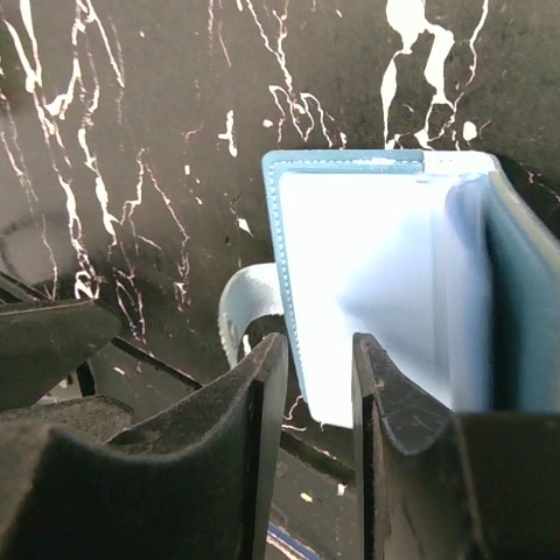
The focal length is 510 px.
Query: What is the distance that the fingertips are from the card holder at (422, 261)?
Result: About 1.6 inches
